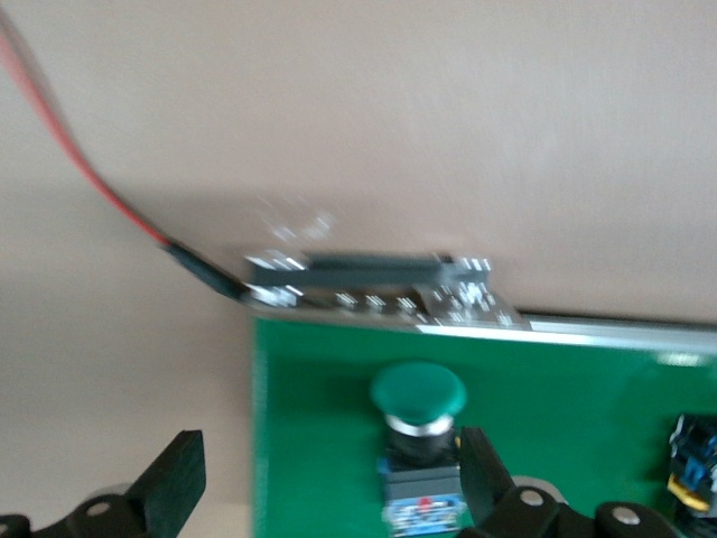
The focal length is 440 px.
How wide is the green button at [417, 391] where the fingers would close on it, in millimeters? 30 millimeters
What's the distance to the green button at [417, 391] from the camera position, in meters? 0.211 meters
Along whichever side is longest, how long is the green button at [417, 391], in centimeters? 4.6 centimeters
